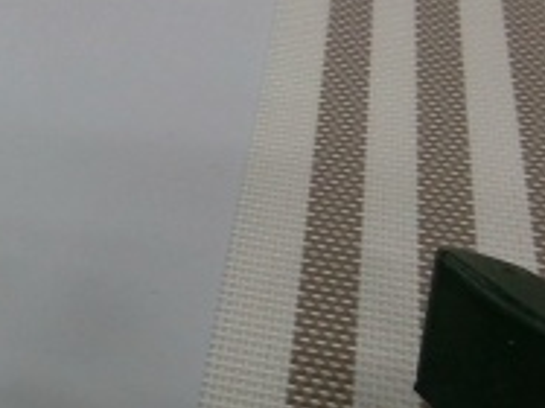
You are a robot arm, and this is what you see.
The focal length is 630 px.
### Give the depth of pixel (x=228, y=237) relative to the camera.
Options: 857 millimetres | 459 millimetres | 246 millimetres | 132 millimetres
132 millimetres

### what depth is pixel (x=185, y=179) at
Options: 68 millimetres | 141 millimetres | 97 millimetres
141 millimetres

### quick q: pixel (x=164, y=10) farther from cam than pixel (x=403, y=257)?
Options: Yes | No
Yes

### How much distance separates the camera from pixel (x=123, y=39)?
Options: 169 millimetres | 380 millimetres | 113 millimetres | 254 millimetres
169 millimetres

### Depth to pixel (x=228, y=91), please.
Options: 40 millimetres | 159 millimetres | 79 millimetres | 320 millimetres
159 millimetres

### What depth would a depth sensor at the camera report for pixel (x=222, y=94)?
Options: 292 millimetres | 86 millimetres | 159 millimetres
159 millimetres

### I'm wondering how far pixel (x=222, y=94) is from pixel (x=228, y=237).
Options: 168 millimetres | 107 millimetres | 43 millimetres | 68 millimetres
43 millimetres

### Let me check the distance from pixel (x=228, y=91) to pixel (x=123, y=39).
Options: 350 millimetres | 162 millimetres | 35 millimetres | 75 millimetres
35 millimetres

